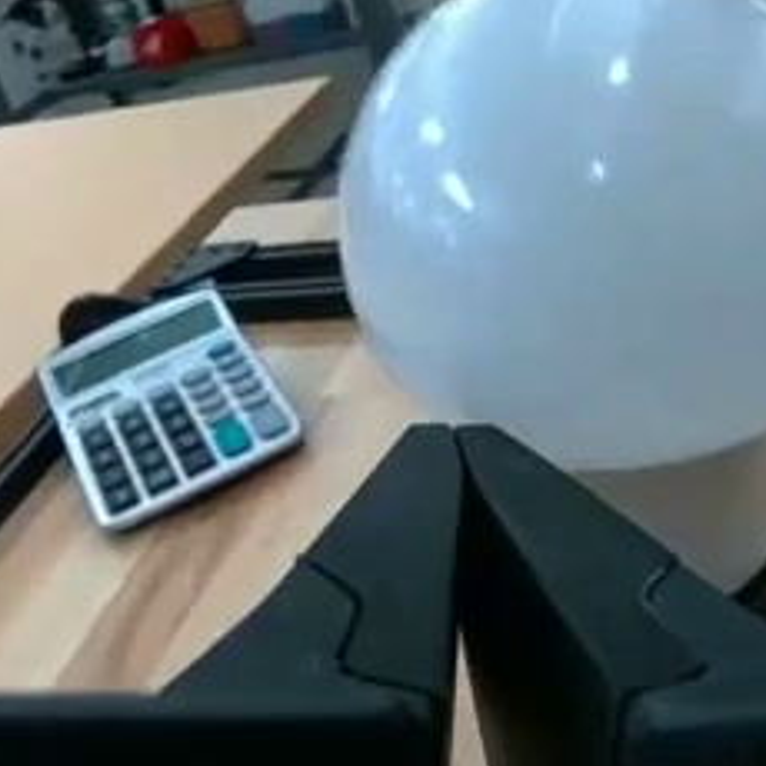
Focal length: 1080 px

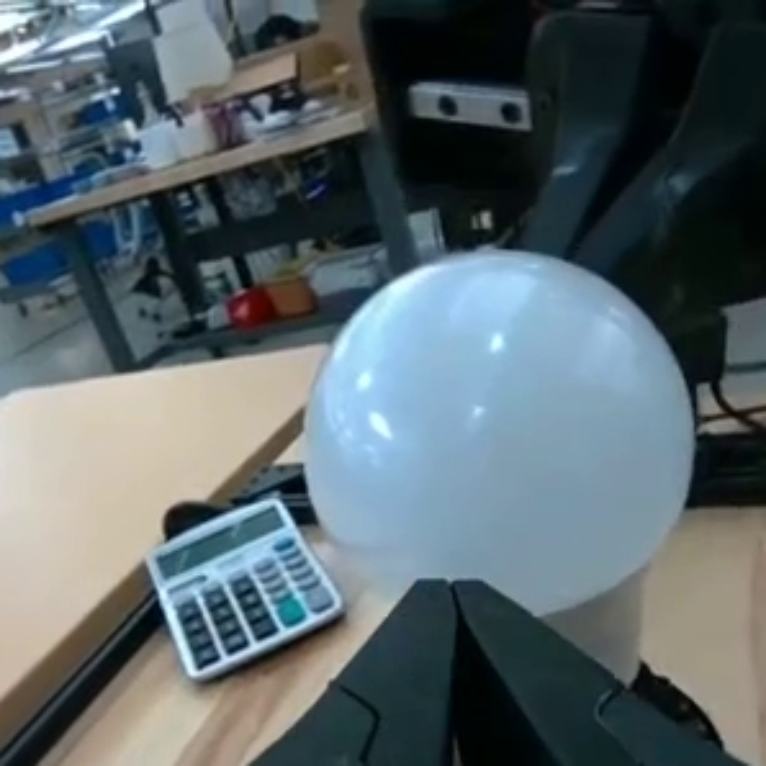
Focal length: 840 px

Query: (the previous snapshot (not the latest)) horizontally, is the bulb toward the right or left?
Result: Right.
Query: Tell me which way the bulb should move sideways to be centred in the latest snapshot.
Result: Left.
